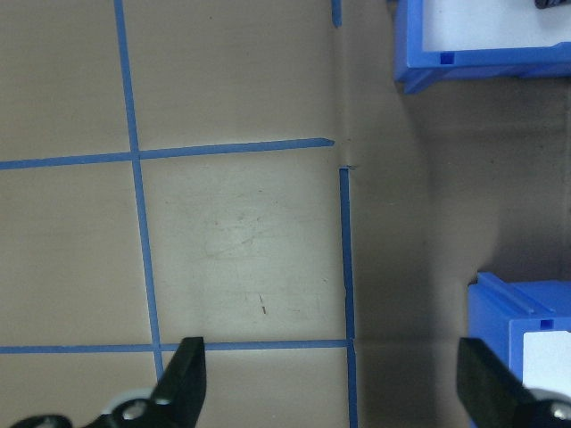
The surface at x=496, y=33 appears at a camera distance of 42.3 cm.
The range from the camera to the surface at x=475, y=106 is 44.2 cm.
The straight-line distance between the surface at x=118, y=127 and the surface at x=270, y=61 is 19.3 cm.
